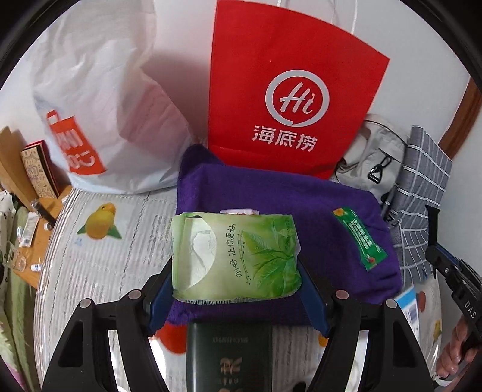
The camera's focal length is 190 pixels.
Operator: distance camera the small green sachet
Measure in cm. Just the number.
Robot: 26.3
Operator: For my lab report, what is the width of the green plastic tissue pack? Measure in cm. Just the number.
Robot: 4.9
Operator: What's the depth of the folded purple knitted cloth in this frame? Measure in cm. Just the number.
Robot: 29.8
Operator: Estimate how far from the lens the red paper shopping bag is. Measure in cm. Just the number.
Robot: 18.7
